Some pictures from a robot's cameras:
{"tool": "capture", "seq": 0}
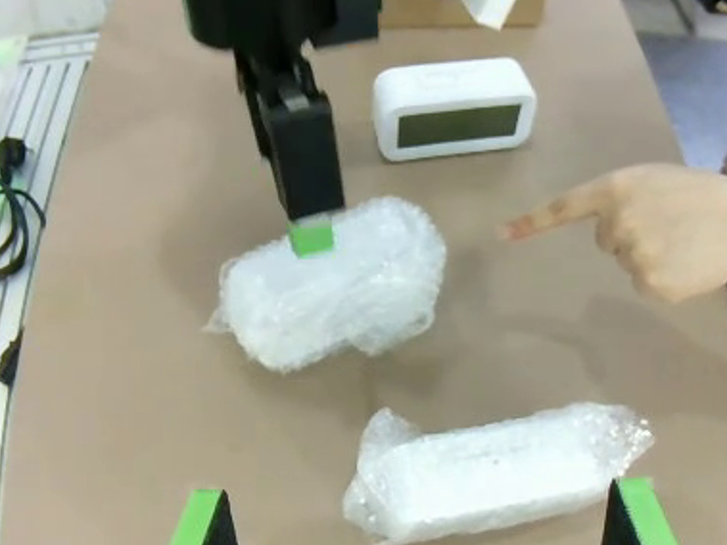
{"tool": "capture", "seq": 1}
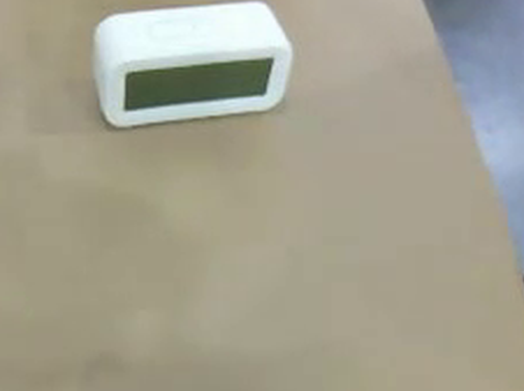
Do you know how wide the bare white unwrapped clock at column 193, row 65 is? 3.2 in or so.
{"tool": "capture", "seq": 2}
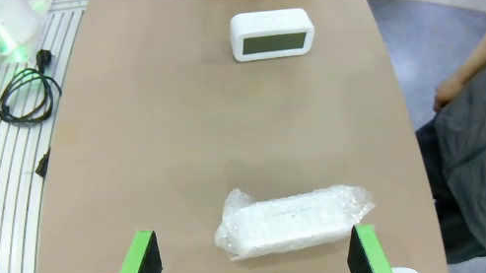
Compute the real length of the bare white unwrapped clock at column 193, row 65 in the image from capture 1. 5.5 in, roughly.
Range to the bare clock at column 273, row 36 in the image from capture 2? 22.5 in from the camera.
